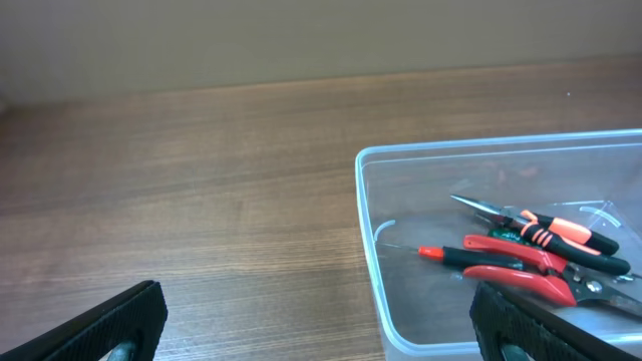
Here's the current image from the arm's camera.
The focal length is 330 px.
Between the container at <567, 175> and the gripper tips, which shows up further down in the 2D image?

The gripper tips are further down in the 2D image.

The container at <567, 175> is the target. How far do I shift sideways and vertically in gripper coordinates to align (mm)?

Move the gripper 265 mm to the right and 75 mm down.

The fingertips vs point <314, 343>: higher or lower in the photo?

The fingertips are higher in the photo.

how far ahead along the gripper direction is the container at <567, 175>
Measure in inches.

About 9.6 in, forward only.

